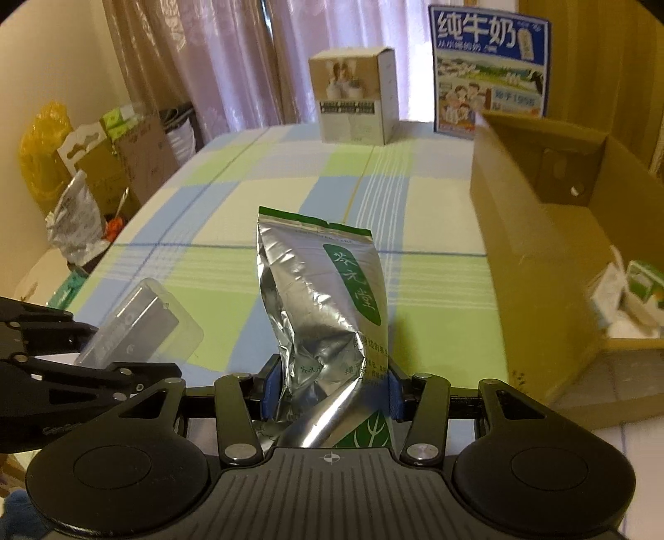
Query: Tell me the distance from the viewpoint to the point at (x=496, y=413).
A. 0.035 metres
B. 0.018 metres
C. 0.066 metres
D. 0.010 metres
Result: C. 0.066 metres
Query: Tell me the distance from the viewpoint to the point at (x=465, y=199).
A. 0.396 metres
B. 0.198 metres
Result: A. 0.396 metres
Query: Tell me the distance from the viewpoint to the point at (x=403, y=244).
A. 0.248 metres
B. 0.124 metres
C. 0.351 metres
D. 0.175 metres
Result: C. 0.351 metres
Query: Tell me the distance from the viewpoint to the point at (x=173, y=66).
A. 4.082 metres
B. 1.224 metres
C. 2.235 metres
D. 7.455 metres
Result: B. 1.224 metres
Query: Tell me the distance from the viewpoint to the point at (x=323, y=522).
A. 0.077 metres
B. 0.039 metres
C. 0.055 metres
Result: B. 0.039 metres
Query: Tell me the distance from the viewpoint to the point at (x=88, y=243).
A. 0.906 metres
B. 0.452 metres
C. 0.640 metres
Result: A. 0.906 metres
